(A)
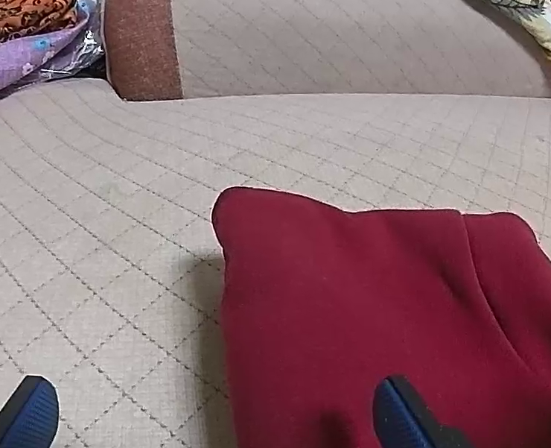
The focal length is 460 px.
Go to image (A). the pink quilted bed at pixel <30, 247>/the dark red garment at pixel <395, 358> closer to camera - the dark red garment
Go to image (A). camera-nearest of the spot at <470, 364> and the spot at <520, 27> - the spot at <470, 364>
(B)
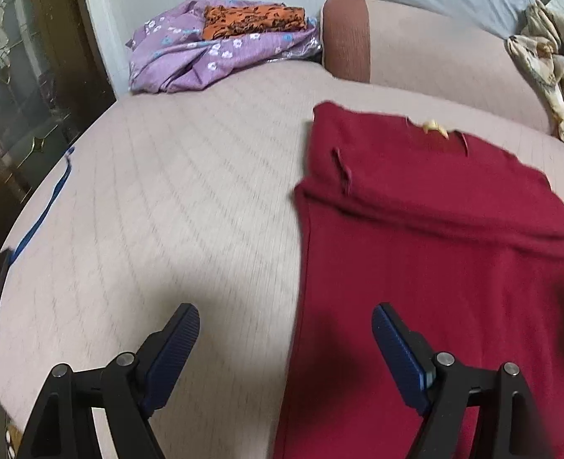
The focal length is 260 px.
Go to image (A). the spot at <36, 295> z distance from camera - 26.1 cm
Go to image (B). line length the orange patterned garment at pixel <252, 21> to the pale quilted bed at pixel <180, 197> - 54.9 cm
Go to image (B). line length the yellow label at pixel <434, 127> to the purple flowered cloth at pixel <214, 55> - 42.6 cm
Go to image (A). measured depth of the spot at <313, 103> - 54.3 cm
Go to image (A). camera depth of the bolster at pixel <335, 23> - 57.6 cm
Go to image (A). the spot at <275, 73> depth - 59.2 cm
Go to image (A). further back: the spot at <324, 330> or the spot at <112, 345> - the spot at <112, 345>
